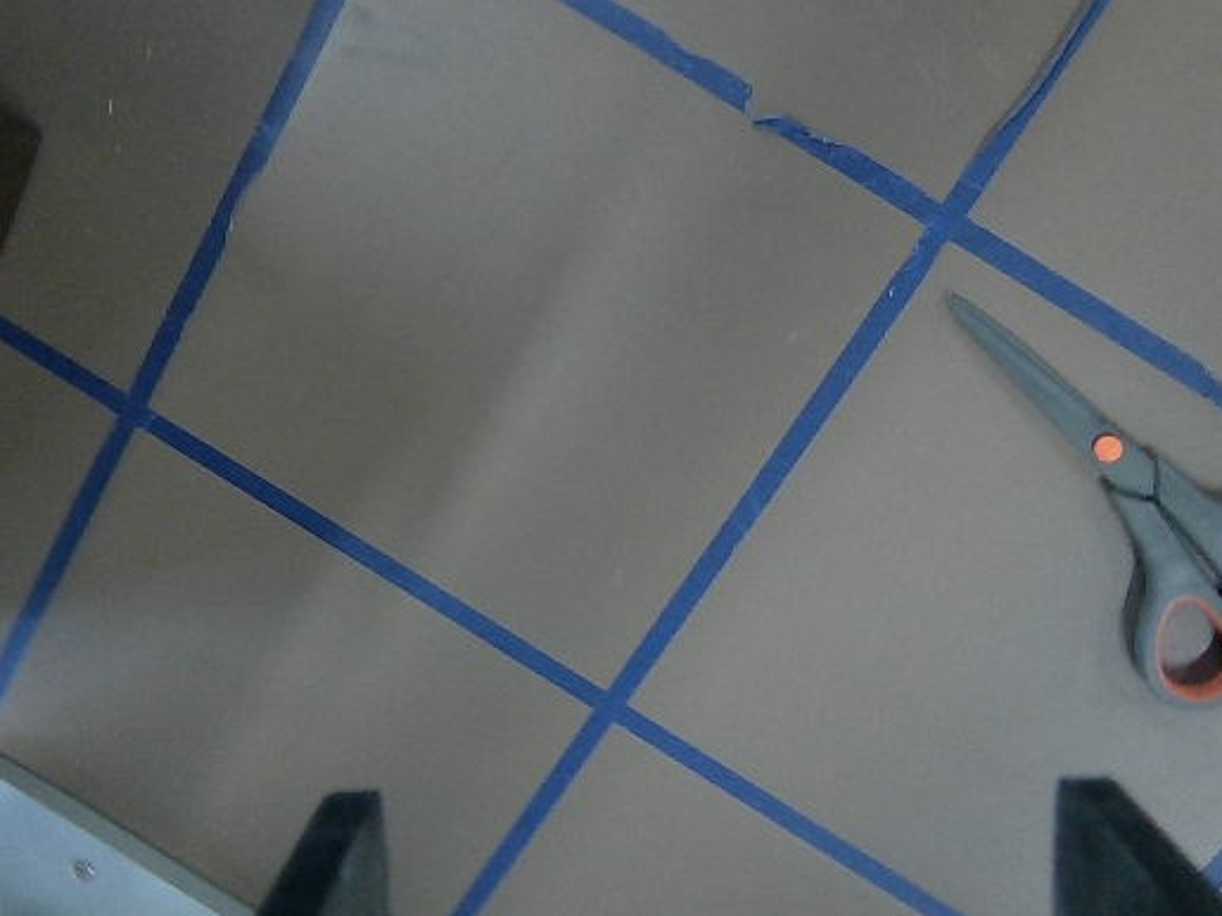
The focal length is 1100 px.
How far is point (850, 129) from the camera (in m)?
0.398
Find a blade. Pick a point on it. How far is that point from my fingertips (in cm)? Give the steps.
Where the fingertips would meet: pixel (712, 804), depth ≈ 16.0 cm
Blade: pixel (1071, 414), depth ≈ 40.9 cm
Forward = object depth - fingertip depth = 40.9 - 16.0 = 24.9 cm
Right of the fingertips ≈ 15.2 cm
Down from the fingertips ≈ -5.5 cm
Straight-line distance = √(forward² + right² + down²) = √(24.9² + 15.2² + (-5.5)²) = 29.7 cm
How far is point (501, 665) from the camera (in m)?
0.470
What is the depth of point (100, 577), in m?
0.488
